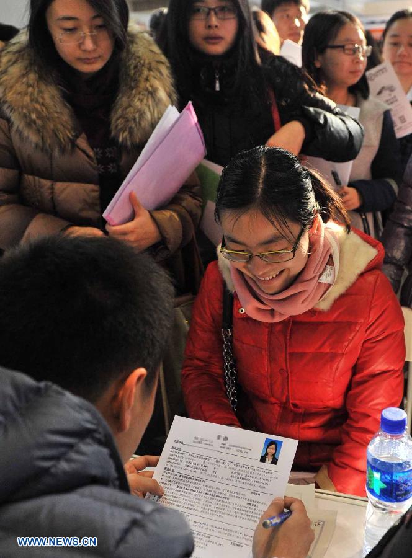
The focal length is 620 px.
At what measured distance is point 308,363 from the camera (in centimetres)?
147

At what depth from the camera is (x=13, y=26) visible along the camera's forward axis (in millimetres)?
2309

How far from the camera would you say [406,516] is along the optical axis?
72 centimetres

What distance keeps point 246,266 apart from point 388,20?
1.99 m

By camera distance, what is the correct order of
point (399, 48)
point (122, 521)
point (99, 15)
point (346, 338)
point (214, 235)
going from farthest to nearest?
point (399, 48) → point (214, 235) → point (99, 15) → point (346, 338) → point (122, 521)

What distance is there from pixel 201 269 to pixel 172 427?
2.83 ft

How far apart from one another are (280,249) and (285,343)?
0.25m

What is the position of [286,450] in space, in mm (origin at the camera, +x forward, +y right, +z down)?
(1121, 146, 313)

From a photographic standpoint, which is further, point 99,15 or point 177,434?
point 99,15

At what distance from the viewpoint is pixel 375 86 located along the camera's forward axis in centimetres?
255

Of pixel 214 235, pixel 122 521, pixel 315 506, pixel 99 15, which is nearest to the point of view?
pixel 122 521

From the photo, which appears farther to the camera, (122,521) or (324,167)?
(324,167)

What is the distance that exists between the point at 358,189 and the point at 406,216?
23 cm

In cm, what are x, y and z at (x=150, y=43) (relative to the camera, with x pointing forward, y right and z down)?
(188, -17, -72)

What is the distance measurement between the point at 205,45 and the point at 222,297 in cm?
84

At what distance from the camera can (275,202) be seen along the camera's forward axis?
1.34 meters

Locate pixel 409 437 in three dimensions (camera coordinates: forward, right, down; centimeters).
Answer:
(128, 42, 33)

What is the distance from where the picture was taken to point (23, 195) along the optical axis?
1817mm

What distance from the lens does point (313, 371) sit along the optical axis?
4.80 feet

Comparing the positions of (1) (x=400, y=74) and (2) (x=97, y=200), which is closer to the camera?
(2) (x=97, y=200)

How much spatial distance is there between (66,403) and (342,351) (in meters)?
0.92

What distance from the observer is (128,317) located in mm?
831

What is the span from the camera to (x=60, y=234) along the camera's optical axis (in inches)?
37.4
